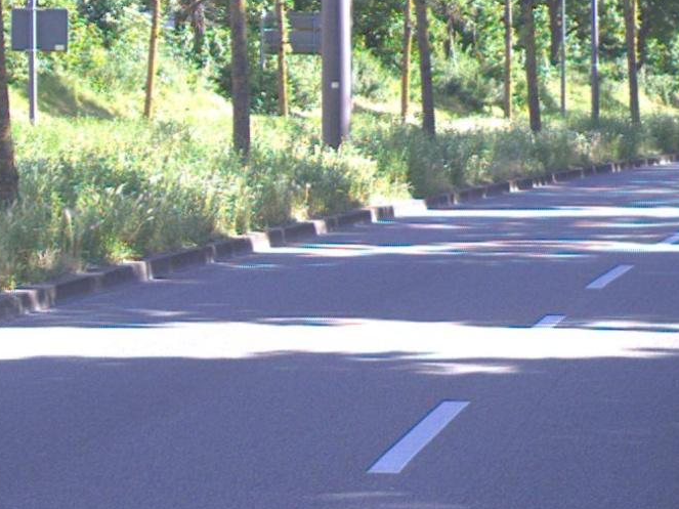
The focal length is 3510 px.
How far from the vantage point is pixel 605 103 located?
196ft

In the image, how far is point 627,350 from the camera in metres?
19.9

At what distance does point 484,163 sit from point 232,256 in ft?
49.8

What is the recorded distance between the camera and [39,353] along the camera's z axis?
19062 mm

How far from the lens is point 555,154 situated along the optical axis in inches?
1925

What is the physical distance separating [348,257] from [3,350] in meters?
9.74

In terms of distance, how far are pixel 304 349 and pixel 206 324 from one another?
5.32 feet

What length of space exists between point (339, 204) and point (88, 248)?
9.62m

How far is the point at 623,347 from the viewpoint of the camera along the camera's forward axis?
20.0 metres

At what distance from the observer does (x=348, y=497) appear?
1294cm

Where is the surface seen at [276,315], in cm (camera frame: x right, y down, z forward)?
(-40, 38, 2200)

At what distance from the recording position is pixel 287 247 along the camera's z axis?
2996 cm

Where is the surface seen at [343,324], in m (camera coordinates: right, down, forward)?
(0.03, 0.42, 21.20)

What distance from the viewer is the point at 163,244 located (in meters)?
25.9

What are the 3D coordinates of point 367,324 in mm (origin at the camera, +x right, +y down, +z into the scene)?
(165, 418, 21247)

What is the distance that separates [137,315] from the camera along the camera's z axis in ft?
71.4

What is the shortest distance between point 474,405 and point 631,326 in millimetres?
5282
